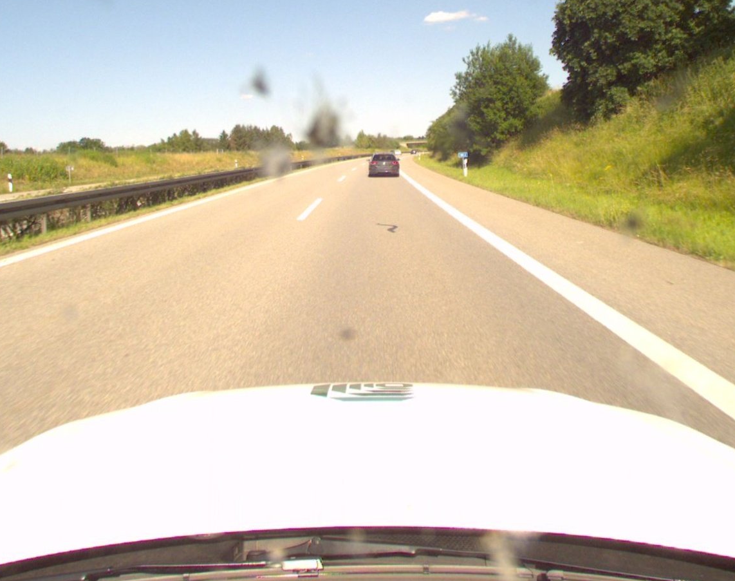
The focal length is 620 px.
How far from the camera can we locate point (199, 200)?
1917cm

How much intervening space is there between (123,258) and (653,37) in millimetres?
27384

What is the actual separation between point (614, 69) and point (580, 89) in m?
3.41

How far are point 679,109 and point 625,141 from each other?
7.17 ft

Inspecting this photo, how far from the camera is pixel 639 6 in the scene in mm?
26224

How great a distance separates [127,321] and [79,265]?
3.35 metres

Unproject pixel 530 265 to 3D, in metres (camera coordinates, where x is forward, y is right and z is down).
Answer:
(8.24, 2.08, -0.35)

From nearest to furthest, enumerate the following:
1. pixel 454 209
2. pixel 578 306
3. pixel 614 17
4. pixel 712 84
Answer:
pixel 578 306 → pixel 454 209 → pixel 712 84 → pixel 614 17

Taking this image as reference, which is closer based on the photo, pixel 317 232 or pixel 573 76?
pixel 317 232

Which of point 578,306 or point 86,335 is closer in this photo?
point 86,335

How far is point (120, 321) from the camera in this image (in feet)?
19.0

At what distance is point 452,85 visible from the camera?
46884 millimetres

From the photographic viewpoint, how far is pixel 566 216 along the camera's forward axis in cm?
1369

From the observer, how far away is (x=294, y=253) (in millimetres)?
9370

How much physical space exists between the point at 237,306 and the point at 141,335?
1.10 metres

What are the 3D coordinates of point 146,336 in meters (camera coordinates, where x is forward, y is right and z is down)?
(5.57, -1.92, 0.36)

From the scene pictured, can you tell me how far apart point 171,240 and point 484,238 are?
533 centimetres

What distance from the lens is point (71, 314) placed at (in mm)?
6066

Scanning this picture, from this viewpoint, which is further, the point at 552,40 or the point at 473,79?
the point at 473,79

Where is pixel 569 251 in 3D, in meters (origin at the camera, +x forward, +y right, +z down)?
(9.24, 2.92, -0.60)

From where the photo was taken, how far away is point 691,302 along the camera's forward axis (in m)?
6.30

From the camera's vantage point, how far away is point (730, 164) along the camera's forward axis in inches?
629

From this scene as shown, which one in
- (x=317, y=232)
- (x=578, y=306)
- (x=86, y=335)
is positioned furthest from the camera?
(x=317, y=232)
